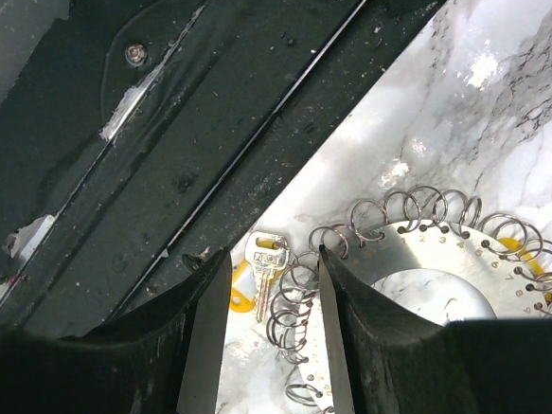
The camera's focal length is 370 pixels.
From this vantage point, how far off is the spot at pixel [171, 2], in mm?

Approximately 195 mm.

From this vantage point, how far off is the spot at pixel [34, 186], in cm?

Approximately 22.4 cm.

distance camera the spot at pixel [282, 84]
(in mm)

Approximately 201 mm.

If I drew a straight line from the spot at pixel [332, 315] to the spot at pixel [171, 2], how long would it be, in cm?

Approximately 17.9 cm.

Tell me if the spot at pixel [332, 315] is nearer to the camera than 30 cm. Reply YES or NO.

YES.

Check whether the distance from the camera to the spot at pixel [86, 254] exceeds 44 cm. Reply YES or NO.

NO.

